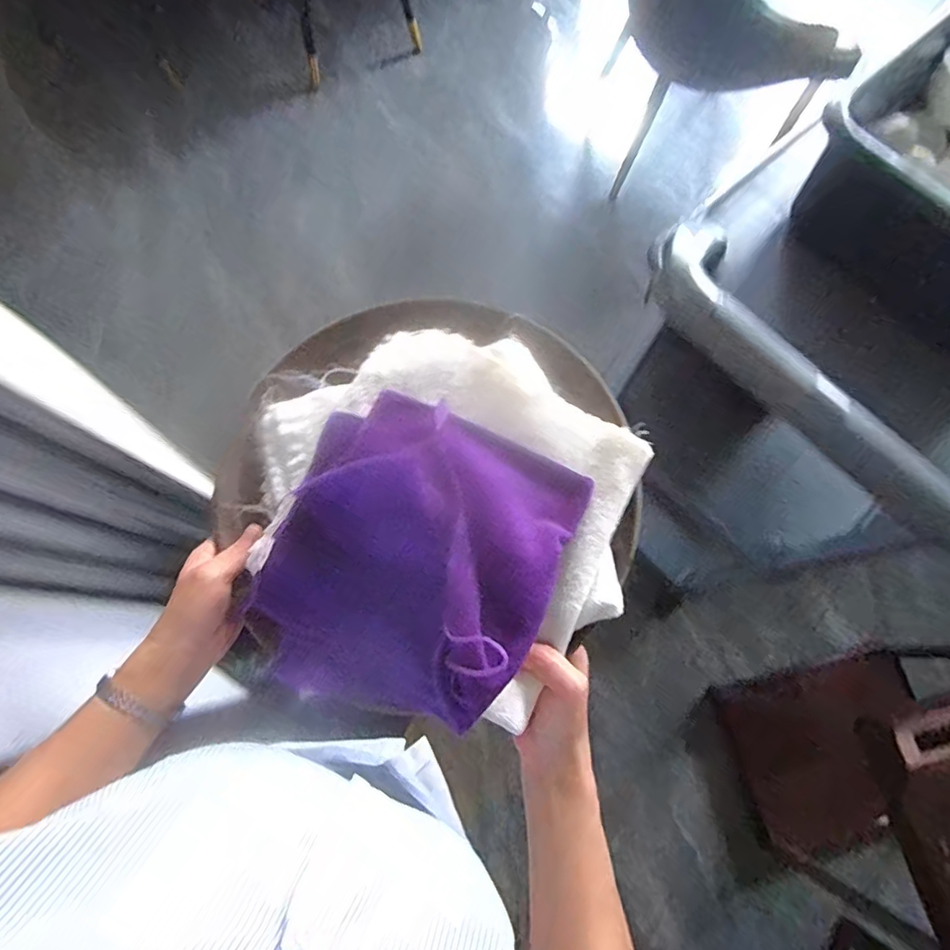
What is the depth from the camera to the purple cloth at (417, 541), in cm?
40.1
